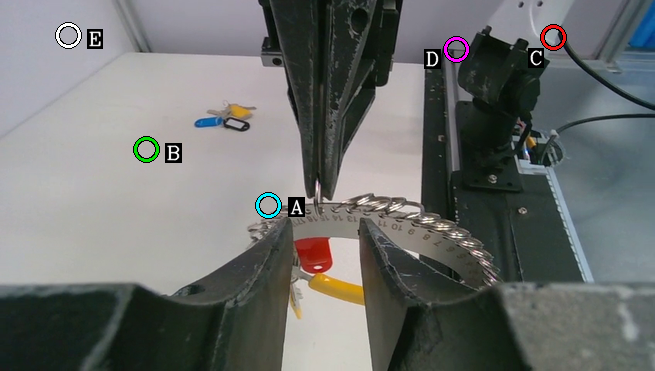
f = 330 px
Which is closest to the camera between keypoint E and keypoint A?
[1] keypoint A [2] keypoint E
1
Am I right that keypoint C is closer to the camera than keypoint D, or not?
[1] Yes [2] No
1
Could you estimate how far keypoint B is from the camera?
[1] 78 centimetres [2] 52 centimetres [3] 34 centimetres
2
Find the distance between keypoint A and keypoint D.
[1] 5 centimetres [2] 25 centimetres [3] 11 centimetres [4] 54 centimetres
4
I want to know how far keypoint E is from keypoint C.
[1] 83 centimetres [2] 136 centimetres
1
